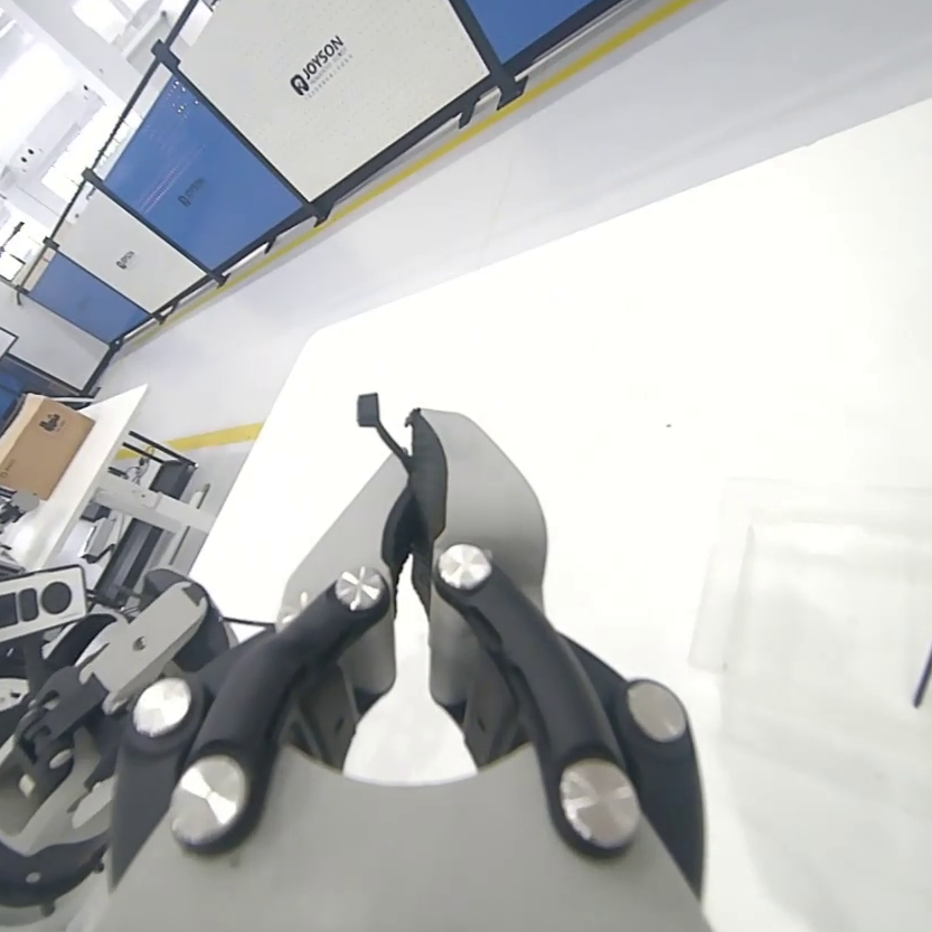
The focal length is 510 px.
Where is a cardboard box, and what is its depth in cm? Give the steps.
Pixel: (39, 443)
Opposite edges: (7, 488), (60, 402)
Size in the image = √((60 - 7)² + (488 - 402)²) = 101 px
Actual size ≈ 29.0 cm
Depth = focal length · actual size / size in the image = 510 · 29.0 / 101 = 146.4 cm
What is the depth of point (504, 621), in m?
0.078
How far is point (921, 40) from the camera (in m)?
1.052
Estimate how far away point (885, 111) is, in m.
1.039
